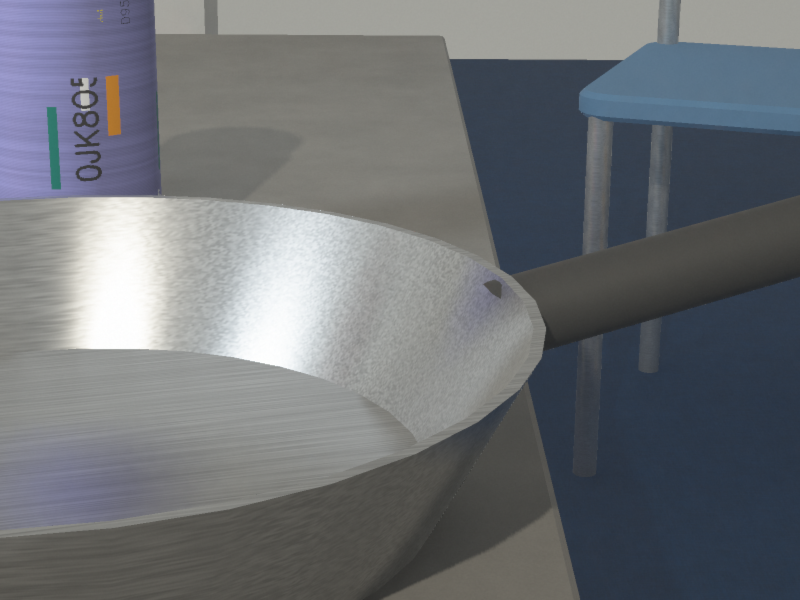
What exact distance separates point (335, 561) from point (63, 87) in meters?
0.265

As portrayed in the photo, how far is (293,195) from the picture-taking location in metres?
0.692

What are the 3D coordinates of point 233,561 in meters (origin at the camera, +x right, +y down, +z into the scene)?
(-0.031, 0.049, 0.300)

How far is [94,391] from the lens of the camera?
454 mm

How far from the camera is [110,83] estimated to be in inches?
21.31

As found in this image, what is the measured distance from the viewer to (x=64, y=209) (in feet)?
1.631

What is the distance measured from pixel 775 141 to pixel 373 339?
3.410m

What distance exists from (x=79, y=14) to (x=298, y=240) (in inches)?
4.56

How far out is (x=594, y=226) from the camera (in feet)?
6.001

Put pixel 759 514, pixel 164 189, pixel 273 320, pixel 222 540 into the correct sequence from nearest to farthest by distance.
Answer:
pixel 222 540
pixel 273 320
pixel 164 189
pixel 759 514

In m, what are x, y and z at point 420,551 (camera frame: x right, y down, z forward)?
(0.005, 0.058, 0.374)

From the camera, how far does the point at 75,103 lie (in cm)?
53.8

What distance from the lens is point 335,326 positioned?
0.469m

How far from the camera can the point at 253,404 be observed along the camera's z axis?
1.463ft

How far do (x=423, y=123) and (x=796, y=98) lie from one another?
1025 millimetres

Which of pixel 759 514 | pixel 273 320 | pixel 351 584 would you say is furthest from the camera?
pixel 759 514

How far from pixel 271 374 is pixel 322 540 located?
161mm

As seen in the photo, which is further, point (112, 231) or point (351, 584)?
point (112, 231)

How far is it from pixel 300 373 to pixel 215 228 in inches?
2.23

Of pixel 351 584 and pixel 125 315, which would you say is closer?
pixel 351 584

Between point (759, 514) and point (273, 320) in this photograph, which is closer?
point (273, 320)

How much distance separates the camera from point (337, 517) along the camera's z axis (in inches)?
12.15

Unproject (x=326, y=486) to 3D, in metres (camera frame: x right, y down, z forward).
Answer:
(-0.014, 0.034, 0.297)
